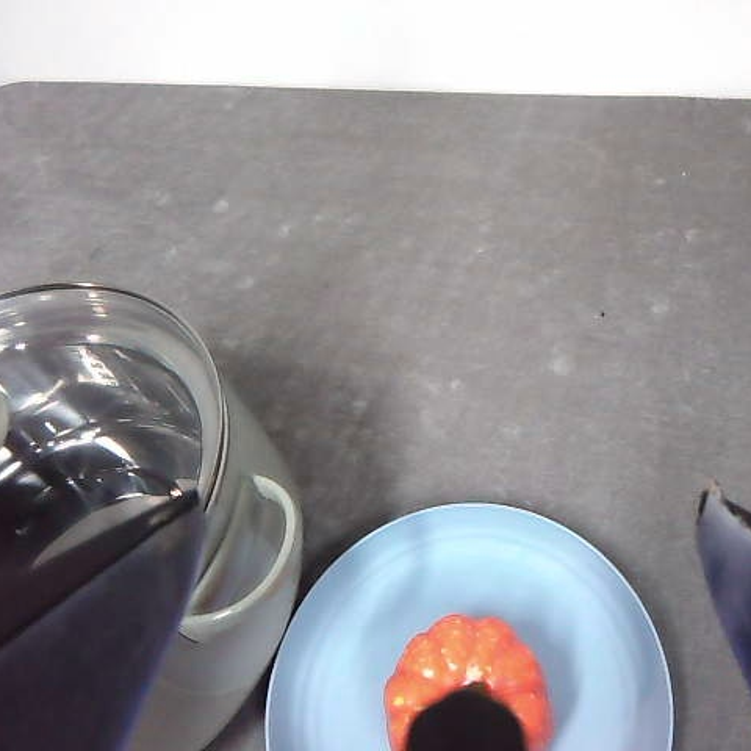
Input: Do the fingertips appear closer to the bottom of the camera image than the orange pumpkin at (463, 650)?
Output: No.
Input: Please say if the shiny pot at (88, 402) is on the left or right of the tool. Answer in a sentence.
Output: To bring the tool in line with the shiny pot at (88, 402), nudge it left.
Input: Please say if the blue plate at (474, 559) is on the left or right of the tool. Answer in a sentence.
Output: To bring the tool in line with the blue plate at (474, 559), nudge it right.
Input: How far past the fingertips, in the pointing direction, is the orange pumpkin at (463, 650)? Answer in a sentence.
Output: To be level with the orange pumpkin at (463, 650), the gripper must still advance 14.2 cm.
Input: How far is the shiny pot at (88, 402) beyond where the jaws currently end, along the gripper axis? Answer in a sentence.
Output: In the gripper's forward direction, the gap from the tips to the shiny pot at (88, 402) measures 27.4 cm.
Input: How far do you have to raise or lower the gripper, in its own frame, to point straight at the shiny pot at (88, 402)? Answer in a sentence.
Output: The gripper's vertical error to the shiny pot at (88, 402), expressed in its own frame, is 9.8 cm down.
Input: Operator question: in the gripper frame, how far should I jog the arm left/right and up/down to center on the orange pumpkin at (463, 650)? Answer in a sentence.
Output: To line the gripper up with the orange pumpkin at (463, 650) in its own frame, it should move 0.5 cm right and 16.4 cm down.
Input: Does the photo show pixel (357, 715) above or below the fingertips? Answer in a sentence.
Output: In the photo, pixel (357, 715) is below the fingertips.
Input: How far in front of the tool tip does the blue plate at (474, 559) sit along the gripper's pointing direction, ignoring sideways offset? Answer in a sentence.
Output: In the gripper's forward direction, the gap from the tips to the blue plate at (474, 559) measures 22.6 cm.
